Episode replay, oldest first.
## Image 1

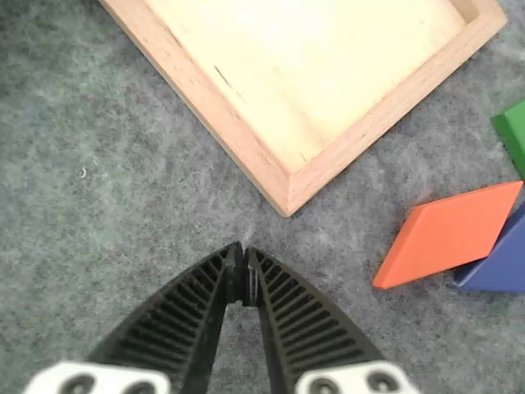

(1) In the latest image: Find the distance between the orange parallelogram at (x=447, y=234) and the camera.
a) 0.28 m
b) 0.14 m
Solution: b
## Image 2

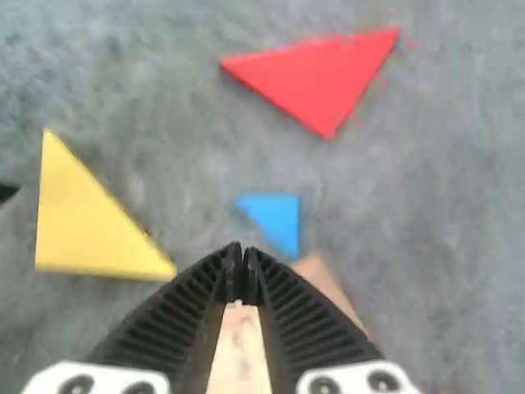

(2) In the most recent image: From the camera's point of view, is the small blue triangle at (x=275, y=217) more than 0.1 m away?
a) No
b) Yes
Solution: b
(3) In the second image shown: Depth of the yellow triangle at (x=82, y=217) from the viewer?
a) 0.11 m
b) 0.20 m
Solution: b
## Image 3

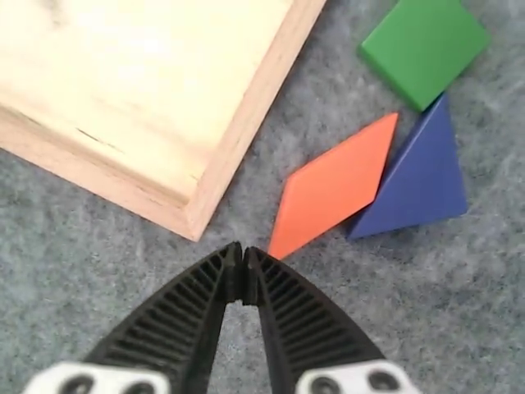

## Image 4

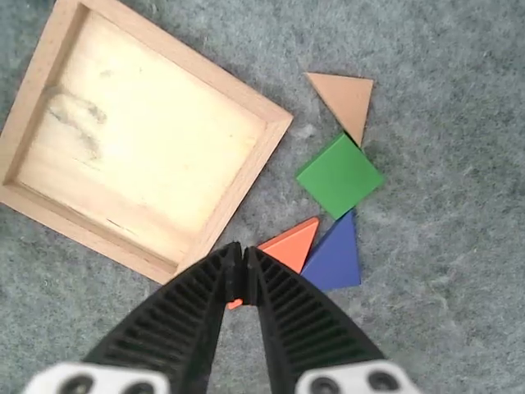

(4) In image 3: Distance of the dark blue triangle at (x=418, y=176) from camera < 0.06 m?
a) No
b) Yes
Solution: a
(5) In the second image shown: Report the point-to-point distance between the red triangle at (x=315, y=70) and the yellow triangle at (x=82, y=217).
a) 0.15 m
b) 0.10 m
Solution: a
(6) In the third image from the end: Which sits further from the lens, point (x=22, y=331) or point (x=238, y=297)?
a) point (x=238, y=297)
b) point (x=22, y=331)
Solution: b
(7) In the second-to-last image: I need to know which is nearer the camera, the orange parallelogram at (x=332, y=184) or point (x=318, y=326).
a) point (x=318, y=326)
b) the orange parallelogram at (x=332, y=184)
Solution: a
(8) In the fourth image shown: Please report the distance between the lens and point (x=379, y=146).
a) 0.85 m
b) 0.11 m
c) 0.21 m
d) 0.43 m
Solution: c
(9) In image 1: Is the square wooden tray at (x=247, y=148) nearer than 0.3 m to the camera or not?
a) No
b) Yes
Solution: b
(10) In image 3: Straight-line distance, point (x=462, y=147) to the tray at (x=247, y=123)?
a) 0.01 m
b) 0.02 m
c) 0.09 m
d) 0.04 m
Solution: c
